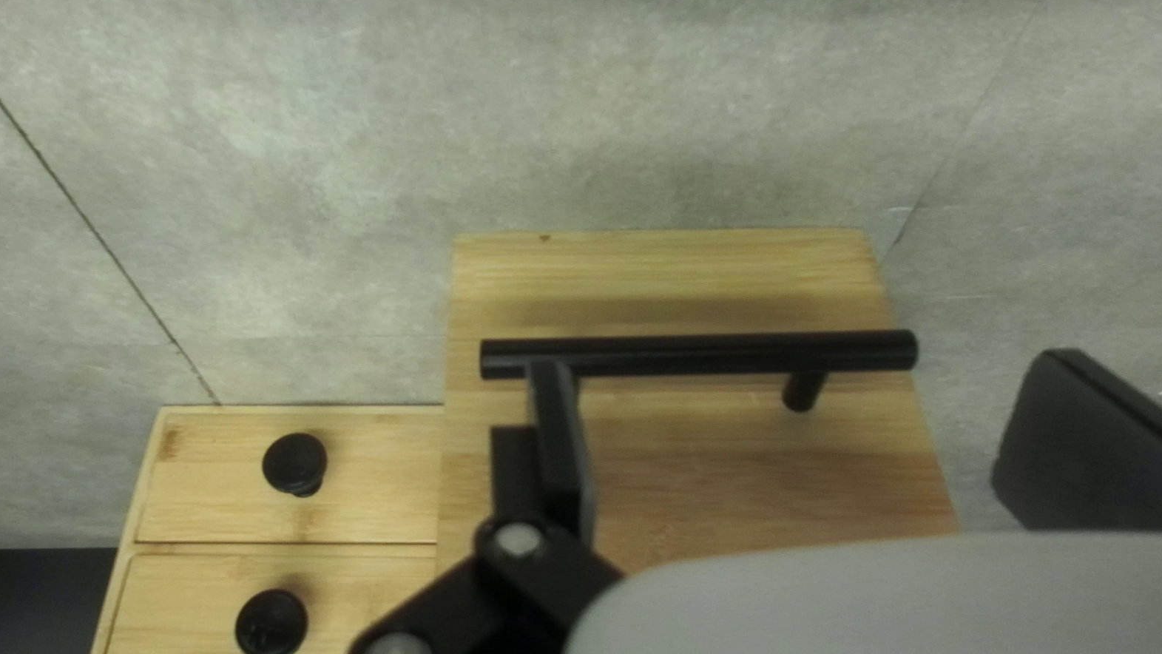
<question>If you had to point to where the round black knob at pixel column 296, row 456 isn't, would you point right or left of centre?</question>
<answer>right</answer>
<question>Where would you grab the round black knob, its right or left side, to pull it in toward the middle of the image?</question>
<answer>right</answer>
